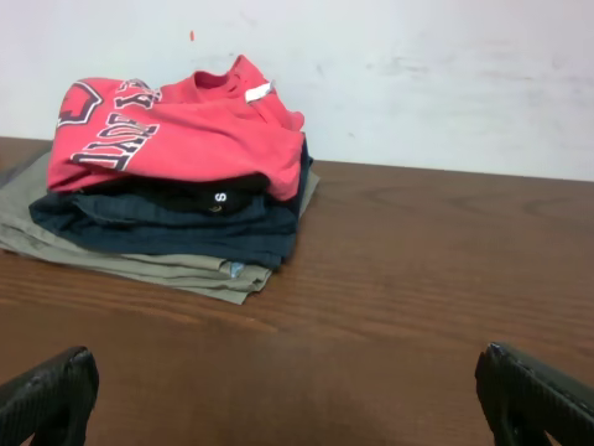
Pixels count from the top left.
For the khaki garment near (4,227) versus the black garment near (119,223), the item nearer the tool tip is the black garment.
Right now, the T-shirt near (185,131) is 30 centimetres from the gripper tips.
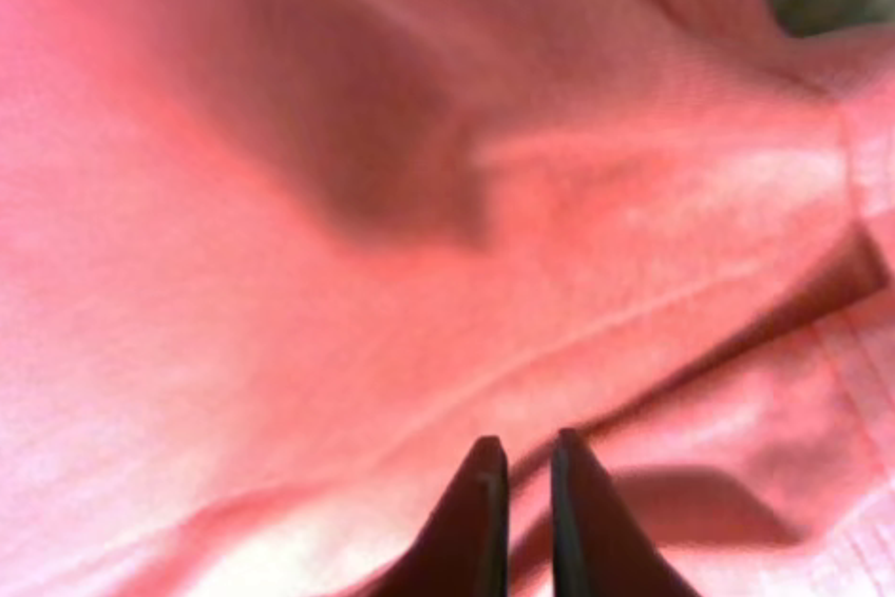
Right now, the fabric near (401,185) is 6 centimetres from the gripper tips.
